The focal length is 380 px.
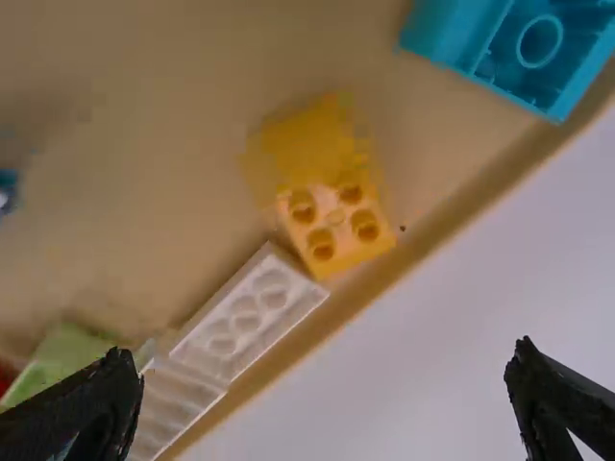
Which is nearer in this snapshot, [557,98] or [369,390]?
[557,98]

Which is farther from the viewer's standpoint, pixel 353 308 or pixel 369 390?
pixel 369 390

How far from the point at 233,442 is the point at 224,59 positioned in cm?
19.4

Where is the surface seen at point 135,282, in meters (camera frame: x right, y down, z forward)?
(-0.070, 0.019, 0.144)

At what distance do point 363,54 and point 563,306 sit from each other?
0.525 ft

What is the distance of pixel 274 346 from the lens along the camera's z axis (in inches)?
6.61

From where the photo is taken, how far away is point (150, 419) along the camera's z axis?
0.168 metres

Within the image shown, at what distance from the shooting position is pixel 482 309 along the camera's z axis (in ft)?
0.586

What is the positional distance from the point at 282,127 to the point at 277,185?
19mm

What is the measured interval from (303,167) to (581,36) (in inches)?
3.27

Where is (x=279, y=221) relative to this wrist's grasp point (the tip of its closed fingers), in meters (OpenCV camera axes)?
(-0.014, -0.039, 0.044)

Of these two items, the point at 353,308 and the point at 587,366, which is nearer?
the point at 353,308

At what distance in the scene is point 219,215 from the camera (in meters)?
0.134

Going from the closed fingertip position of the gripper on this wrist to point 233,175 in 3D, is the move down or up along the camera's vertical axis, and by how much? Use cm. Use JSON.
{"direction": "up", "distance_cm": 5.4}

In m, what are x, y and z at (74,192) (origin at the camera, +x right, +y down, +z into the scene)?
(-0.080, -0.014, 0.123)

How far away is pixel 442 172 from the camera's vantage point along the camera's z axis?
0.447 feet

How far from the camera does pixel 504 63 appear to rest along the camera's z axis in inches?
3.98

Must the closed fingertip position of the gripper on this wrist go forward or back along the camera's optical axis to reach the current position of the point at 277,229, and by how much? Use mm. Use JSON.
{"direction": "forward", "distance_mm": 46}

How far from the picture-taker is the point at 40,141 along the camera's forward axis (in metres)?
0.113

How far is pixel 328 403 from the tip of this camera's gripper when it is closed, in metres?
0.119

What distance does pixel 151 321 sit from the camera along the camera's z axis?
0.155m

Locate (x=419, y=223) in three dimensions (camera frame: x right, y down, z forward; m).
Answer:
(0.040, -0.004, 0.147)

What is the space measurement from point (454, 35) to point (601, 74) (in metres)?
0.065

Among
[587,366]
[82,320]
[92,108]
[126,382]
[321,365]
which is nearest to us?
[126,382]

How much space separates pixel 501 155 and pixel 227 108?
0.320 ft

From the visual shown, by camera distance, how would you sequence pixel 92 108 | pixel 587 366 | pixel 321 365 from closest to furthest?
1. pixel 92 108
2. pixel 321 365
3. pixel 587 366

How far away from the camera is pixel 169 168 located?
0.123 meters
